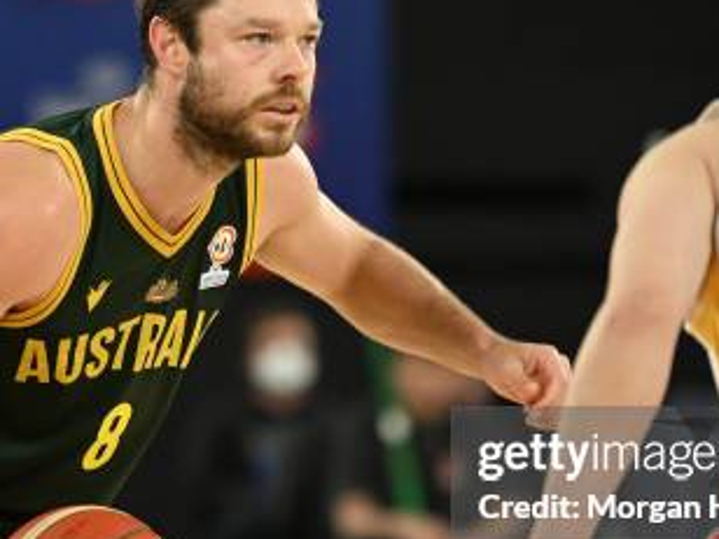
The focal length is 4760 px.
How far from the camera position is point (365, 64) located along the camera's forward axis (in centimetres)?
2253

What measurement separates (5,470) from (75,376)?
0.83ft

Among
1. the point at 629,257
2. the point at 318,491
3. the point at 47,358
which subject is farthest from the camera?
the point at 318,491

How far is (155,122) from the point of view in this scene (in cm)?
838

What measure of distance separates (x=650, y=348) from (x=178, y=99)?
1.67 metres

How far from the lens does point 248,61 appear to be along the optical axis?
26.8 feet

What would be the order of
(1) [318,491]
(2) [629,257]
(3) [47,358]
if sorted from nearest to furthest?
(2) [629,257] < (3) [47,358] < (1) [318,491]

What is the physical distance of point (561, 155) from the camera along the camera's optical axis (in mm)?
22890

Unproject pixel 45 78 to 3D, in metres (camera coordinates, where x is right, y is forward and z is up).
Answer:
(-1.47, 22.28, 0.90)

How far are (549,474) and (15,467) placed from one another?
1.77 m

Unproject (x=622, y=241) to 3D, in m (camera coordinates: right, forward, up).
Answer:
(0.38, 6.97, 0.04)

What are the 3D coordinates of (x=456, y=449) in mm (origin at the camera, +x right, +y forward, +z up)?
(203, 9967, -377)

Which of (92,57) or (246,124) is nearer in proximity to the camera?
(246,124)

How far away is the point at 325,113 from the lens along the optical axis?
2235 cm

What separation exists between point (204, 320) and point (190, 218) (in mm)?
344

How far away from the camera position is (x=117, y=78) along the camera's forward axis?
877 inches

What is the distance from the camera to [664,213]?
22.8ft

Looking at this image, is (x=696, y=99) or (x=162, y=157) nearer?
(x=162, y=157)

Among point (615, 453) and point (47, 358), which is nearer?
point (615, 453)

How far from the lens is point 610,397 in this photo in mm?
6873

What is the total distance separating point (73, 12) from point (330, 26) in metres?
1.21

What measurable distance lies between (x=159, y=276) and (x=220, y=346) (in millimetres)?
14284

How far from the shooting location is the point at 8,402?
8.38 m
